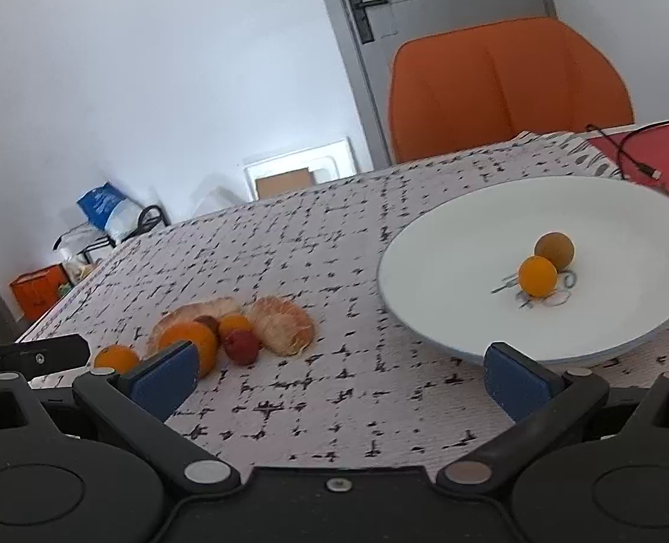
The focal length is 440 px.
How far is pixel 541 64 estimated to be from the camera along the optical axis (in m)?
0.712

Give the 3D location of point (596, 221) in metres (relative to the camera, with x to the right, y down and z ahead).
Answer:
(0.188, -0.033, 0.278)

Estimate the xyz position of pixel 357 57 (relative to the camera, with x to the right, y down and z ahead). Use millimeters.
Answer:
(89, -827, 1577)

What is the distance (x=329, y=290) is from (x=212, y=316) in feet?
0.306

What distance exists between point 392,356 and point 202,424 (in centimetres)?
12.3

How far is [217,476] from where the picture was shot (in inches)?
2.27

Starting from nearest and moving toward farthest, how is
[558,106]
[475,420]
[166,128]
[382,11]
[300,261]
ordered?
[475,420], [300,261], [558,106], [382,11], [166,128]

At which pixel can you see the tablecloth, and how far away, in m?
(327,417), 0.231 m

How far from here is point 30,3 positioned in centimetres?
150.3

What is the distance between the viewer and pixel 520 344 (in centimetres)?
22.6

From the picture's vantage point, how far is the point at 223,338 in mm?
306

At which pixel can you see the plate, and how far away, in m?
(446, 262), 0.301 m

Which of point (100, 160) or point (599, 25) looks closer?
point (599, 25)

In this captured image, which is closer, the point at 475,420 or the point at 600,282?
the point at 475,420

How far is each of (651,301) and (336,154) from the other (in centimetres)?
166.4

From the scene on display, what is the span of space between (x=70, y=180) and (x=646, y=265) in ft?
7.871

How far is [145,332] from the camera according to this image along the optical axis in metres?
0.366

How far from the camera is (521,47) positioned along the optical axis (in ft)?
2.368

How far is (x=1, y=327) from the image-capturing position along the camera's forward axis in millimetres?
2282
